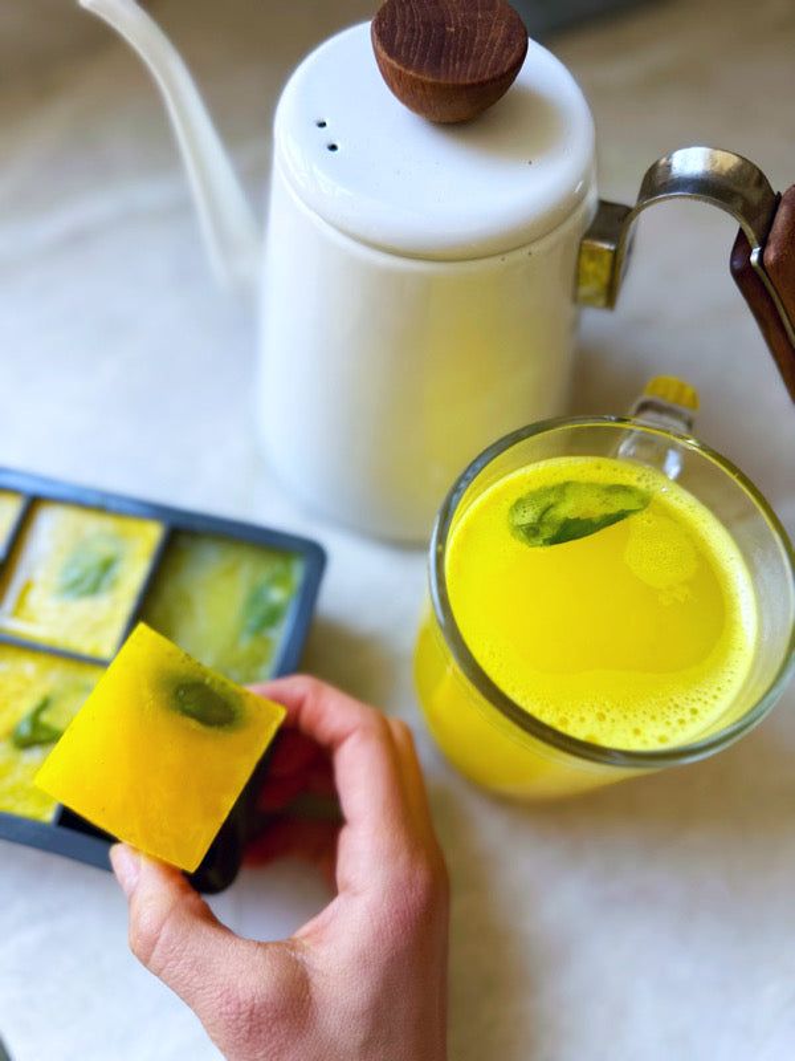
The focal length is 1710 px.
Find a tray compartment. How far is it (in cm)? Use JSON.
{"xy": [225, 602], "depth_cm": 57.4}
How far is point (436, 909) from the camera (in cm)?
51.1
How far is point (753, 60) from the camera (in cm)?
70.8
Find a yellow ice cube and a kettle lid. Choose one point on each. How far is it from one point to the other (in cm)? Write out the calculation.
Yellow ice cube: at (160, 751), depth: about 48.7 cm
Kettle lid: at (433, 161), depth: about 48.1 cm
Gap in the image plane: about 18.4 cm
Depth gap = 48.7 - 48.1 = 0.6 cm
Straight-line distance = sqrt(gap in the image plane^2 + depth gap^2) = sqrt(18.4^2 + 0.6^2) = 18.4 cm
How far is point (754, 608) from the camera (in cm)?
51.8
